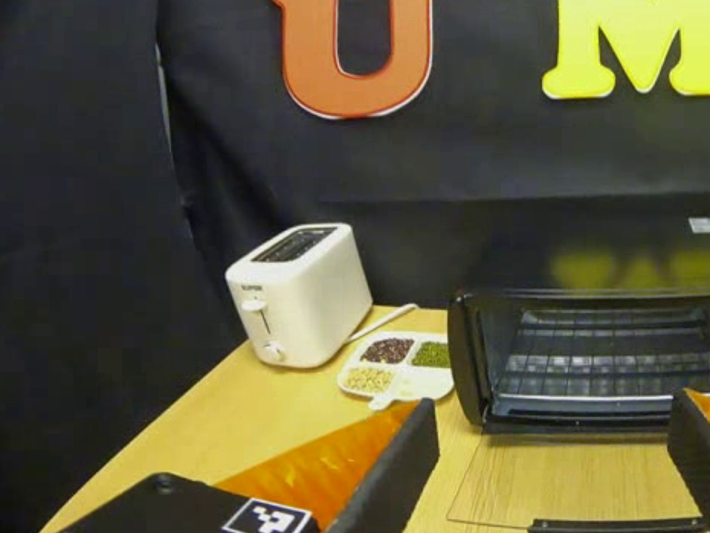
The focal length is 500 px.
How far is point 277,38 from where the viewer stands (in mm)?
764

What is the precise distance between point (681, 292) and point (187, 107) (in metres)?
0.860

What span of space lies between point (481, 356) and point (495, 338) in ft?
0.126

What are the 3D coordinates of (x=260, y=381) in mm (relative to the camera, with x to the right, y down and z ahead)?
(-141, 176, 655)

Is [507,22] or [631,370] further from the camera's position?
[507,22]

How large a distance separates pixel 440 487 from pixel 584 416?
0.525 feet

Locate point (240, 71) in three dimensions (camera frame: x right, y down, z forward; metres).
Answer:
(-0.228, -0.363, 0.787)

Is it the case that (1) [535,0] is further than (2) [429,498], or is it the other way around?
(1) [535,0]

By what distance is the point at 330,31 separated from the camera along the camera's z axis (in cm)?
71.6

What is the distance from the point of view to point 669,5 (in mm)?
491

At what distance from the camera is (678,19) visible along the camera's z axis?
19.41 inches

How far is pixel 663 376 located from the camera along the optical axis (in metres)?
0.419

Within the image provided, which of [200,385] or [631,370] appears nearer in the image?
[631,370]

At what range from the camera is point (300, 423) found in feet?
1.823

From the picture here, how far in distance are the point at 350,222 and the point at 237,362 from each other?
1.046ft

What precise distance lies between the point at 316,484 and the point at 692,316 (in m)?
0.559

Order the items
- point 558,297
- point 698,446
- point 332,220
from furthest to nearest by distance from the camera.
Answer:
point 332,220 > point 558,297 > point 698,446

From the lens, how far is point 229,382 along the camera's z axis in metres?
0.661

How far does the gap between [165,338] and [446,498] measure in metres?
0.668

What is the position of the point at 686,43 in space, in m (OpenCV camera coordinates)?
(0.446, -0.363, 0.503)

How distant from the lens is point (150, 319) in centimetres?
87.2

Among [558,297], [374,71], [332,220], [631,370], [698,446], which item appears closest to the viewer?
[698,446]

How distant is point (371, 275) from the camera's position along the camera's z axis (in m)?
0.841
